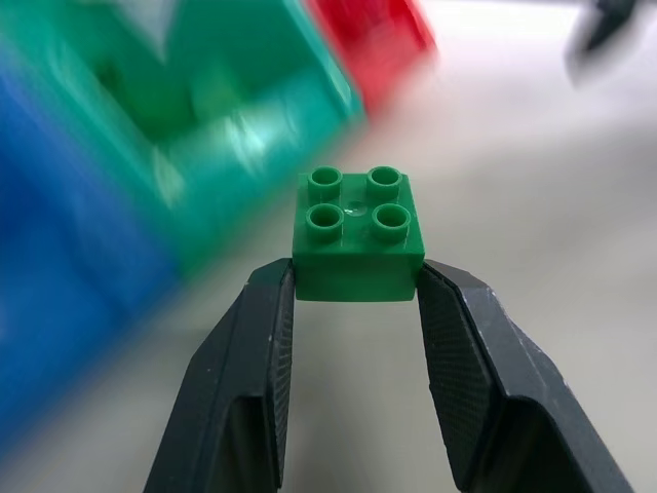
[request] I want to know how far the green block @ (358, 236) is from the spot at pixel (99, 292).
[reply] 2.4 inches
[request] How big is the depth gap between the green block @ (358, 236) and the spot at pixel (462, 350)?
[reply] 1.2 inches
[request] How far is the spot at pixel (109, 187) to the spot at pixel (346, 249)?
[reply] 2.4 inches
[request] the camera and the spot at pixel (462, 334) less than 1 inch apart? Answer yes or no.
[reply] No
[request] At what distance from the camera does the spot at pixel (249, 335) appear?
[reply] 2.7 inches
[request] Does the gap between the lens and the spot at pixel (58, 278) exceed 8 inches? Answer yes or no.
[reply] No
[request] is the camera less than 1.8 inches away from the spot at pixel (99, 292)
Answer yes or no.
[reply] No
